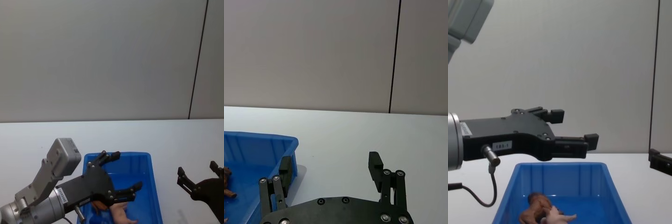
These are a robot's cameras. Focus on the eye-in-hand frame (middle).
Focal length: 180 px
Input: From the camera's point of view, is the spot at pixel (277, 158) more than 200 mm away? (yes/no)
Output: Yes.
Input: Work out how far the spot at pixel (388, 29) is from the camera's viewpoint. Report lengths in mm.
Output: 462 mm.
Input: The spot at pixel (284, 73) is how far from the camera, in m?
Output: 0.553 m.
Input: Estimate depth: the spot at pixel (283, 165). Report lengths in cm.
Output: 15.3 cm.
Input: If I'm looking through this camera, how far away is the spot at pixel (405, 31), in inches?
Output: 18.0 in.
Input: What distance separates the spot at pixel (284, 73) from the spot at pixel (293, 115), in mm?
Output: 131 mm.
